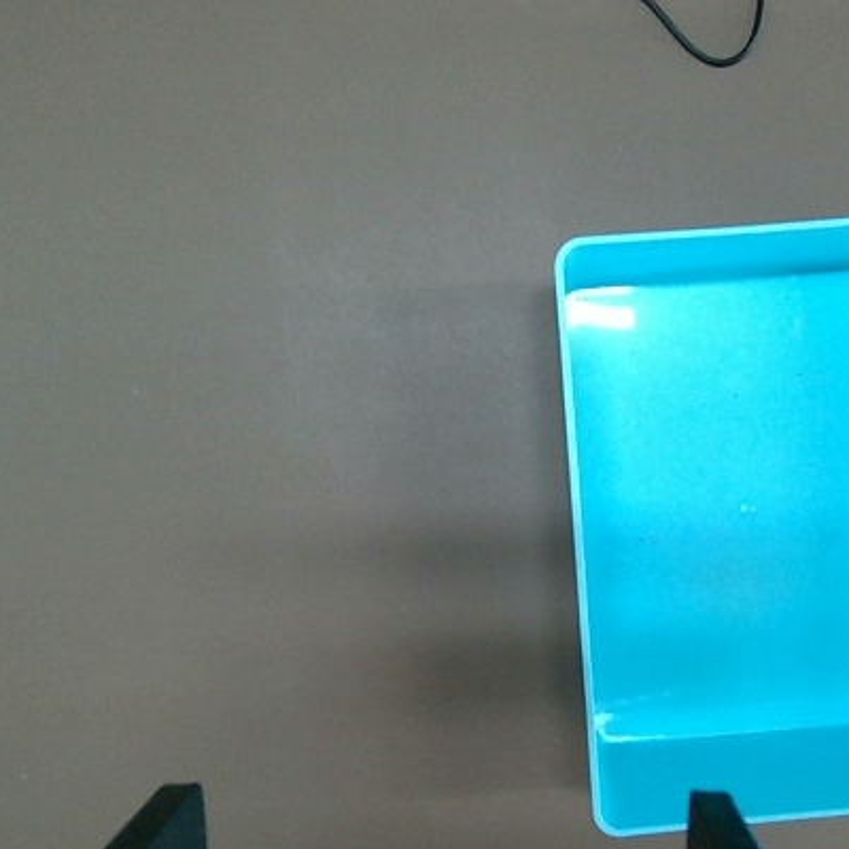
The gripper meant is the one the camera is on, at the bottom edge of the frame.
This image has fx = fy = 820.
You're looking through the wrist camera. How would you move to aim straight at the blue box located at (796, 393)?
Right by 7.8 inches / up by 3.7 inches.
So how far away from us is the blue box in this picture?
20.5 inches.
